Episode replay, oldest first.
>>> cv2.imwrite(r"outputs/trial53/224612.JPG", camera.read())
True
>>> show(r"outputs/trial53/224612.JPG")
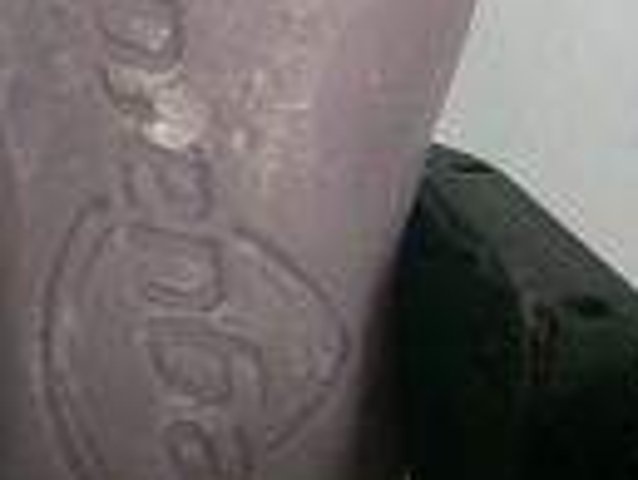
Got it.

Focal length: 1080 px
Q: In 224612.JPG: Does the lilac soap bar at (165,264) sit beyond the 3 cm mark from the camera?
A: yep
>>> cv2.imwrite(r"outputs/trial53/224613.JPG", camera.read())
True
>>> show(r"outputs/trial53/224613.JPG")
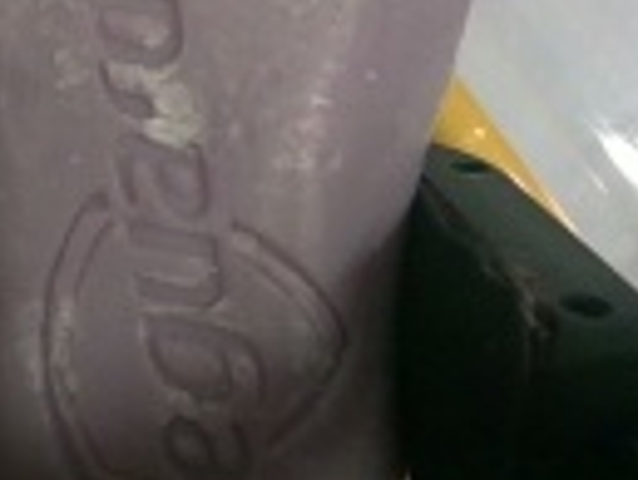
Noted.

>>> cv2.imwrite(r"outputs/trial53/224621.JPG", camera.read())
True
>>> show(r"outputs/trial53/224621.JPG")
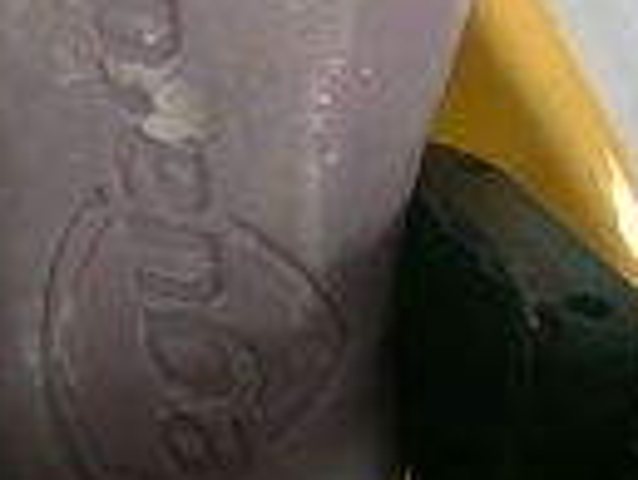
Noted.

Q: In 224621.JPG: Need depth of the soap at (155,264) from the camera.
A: 7.1 cm
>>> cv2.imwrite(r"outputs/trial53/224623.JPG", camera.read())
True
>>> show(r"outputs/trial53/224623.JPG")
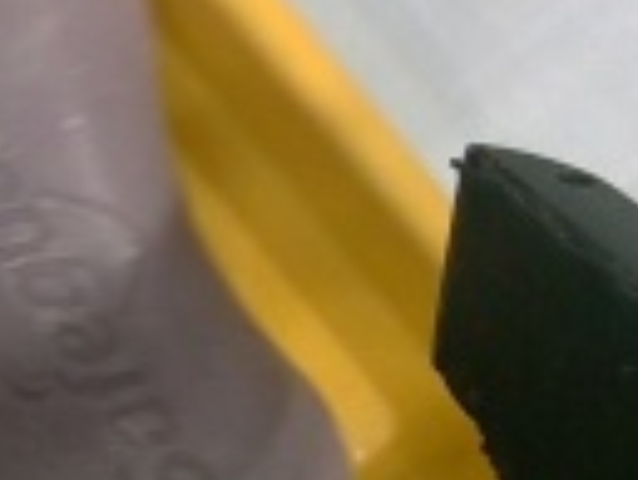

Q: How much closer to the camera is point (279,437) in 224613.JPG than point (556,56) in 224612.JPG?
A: 9.7 cm
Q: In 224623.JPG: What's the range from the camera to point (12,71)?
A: 11.0 cm
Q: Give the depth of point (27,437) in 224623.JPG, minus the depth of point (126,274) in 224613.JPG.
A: 4.7 cm
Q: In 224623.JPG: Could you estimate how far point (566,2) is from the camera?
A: 17.1 cm
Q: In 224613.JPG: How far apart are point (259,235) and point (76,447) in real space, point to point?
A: 1.9 cm
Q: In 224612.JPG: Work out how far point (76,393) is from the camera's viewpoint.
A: 7.1 cm
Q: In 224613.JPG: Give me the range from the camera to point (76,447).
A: 7.3 cm
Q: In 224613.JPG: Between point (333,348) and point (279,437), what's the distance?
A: 0.8 cm
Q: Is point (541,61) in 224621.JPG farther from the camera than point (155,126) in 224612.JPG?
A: yep
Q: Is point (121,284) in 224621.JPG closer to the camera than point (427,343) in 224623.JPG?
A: yep
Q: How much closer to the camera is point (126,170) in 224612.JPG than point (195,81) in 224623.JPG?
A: 7.2 cm
